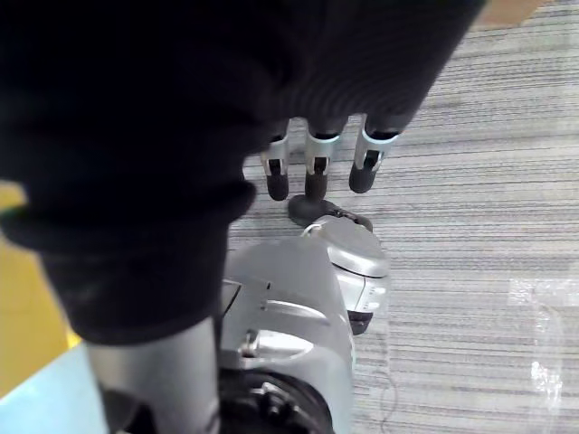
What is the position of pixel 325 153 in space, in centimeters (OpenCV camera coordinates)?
(3.4, -5.3, 19.3)

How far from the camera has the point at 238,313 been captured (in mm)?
179

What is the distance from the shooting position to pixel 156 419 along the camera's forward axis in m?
0.077

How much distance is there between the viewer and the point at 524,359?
0.545 meters

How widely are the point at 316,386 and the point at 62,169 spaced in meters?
0.149

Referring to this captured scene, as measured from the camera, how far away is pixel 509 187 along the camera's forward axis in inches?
20.57

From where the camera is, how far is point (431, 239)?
559 mm

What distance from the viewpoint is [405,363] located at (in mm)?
594

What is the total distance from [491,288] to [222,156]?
2.147ft

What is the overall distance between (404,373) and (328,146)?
59.2cm

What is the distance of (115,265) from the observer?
0.055 m

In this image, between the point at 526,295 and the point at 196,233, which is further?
the point at 526,295

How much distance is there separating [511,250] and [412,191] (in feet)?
0.682

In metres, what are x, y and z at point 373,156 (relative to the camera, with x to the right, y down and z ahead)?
(0.059, -0.045, 0.172)

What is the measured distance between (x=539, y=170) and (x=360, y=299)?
46.9cm

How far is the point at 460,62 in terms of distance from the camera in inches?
20.50

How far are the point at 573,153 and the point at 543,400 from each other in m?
0.468

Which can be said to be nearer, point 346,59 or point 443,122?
point 346,59

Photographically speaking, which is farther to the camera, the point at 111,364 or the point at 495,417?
the point at 495,417

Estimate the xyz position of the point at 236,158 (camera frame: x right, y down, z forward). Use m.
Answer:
(-0.009, -0.017, 0.067)

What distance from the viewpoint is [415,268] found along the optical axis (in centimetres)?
57.1
